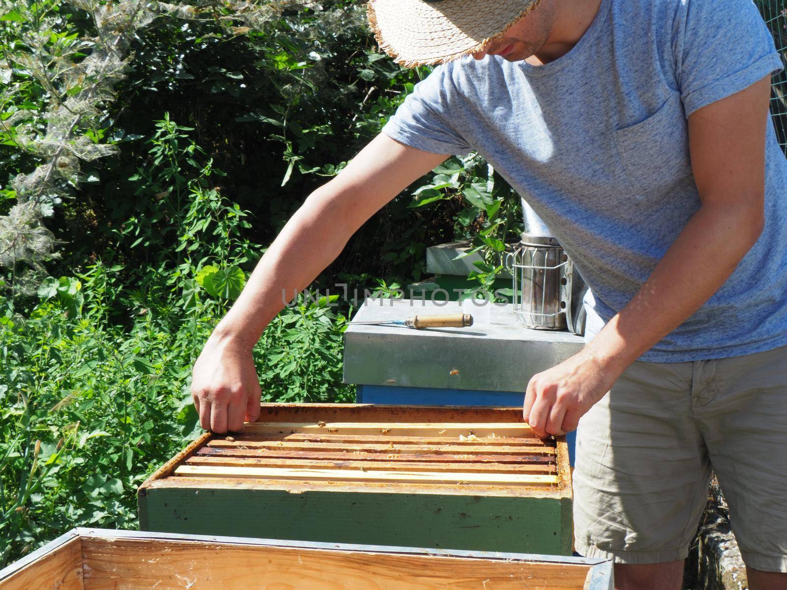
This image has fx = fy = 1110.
Query: checking depth order, the wooden box at (372, 480) or the wooden handle tool at (428, 321) nearer the camera?
Result: wooden box
Query: Less than 0.7 metres between the lens and pixel (706, 79)?
Result: no
Query: farther from camera: pixel (719, 429) or pixel (305, 494)?
Result: pixel (719, 429)
Query: From the camera, how far is pixel (711, 18)? (Unit: m)
Result: 1.22
